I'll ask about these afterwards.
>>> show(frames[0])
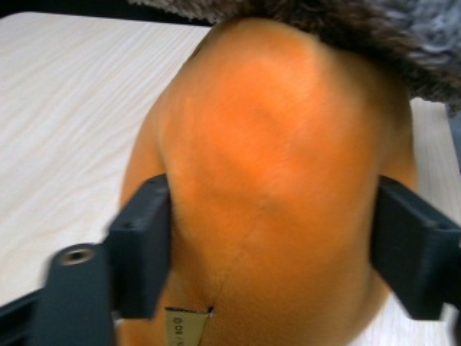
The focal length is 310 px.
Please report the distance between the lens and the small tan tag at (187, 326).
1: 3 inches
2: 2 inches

1

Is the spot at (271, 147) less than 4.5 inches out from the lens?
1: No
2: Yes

2

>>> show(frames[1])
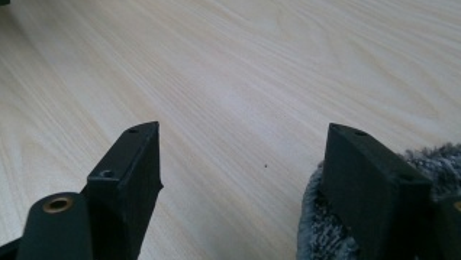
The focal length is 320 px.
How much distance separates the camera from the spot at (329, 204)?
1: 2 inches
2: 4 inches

2

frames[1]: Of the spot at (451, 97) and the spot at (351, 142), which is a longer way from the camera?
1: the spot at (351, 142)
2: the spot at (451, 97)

2

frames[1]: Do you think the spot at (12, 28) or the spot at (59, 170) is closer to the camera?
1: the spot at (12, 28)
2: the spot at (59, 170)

2

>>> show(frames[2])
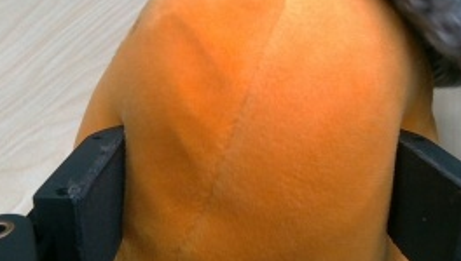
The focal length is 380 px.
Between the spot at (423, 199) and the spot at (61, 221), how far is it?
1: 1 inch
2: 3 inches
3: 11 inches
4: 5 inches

2

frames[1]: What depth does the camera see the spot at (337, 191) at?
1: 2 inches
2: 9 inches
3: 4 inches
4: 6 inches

3

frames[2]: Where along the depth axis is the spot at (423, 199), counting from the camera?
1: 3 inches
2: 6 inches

1

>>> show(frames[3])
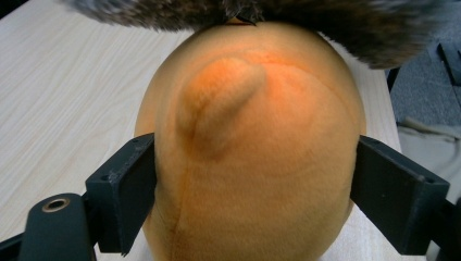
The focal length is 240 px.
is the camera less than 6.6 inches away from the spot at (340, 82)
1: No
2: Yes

2

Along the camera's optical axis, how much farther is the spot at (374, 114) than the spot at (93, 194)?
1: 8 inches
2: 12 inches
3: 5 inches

3

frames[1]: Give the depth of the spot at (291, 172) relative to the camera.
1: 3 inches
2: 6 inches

2

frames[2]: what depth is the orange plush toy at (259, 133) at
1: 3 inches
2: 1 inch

1

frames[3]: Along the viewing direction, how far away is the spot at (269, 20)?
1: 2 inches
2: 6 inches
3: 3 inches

3

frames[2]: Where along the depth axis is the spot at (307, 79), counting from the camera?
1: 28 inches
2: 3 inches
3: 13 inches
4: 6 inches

2

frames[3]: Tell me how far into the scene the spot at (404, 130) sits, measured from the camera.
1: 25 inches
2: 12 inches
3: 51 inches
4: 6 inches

2

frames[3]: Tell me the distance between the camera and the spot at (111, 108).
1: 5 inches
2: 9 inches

2

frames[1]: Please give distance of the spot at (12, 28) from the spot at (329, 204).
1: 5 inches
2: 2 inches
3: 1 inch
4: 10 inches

4

